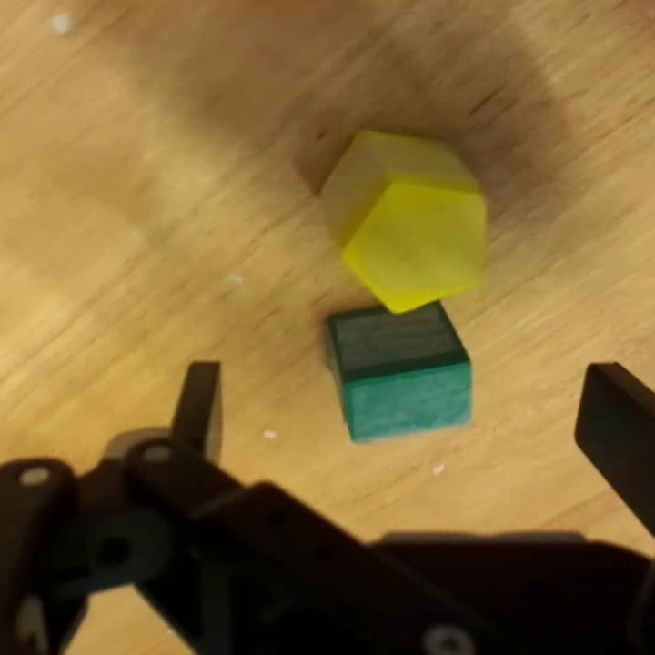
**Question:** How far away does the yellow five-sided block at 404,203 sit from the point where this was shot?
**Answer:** About 16.3 cm.

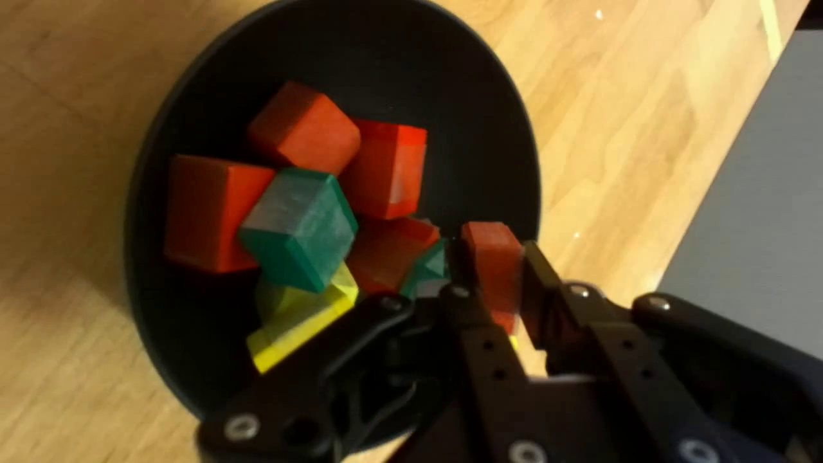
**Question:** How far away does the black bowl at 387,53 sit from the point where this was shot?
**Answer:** About 20.1 cm.

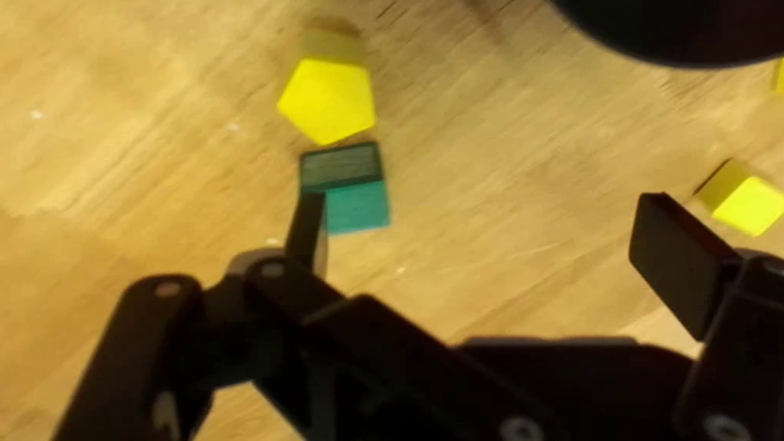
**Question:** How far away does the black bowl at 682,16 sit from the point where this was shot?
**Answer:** About 22.3 cm.

